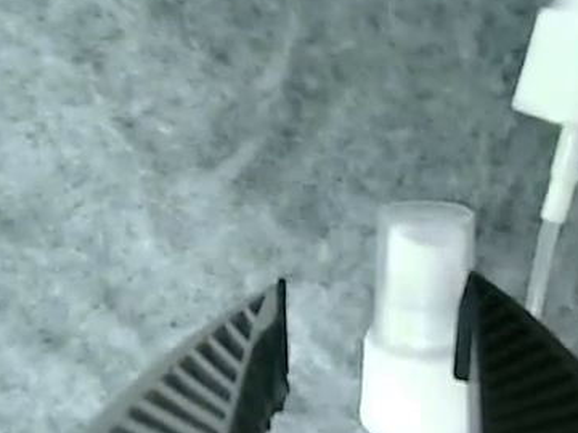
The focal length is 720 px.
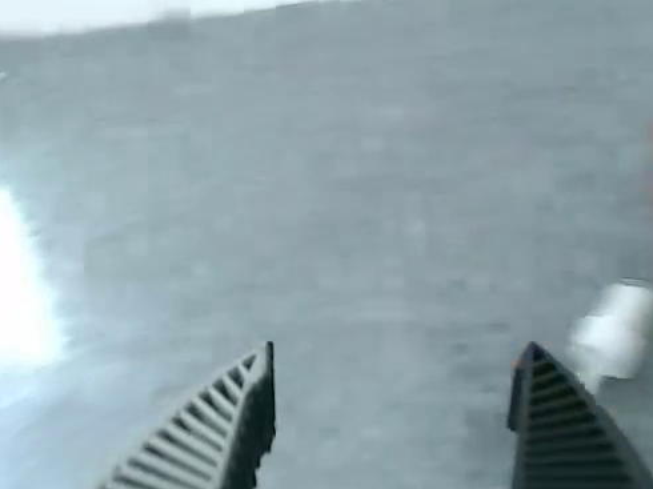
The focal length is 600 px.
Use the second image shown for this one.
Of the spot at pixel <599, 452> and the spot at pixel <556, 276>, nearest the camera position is the spot at pixel <599, 452>.
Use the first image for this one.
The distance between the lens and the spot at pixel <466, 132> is 13.4 cm.
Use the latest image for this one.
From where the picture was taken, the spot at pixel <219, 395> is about 10.6 cm away.
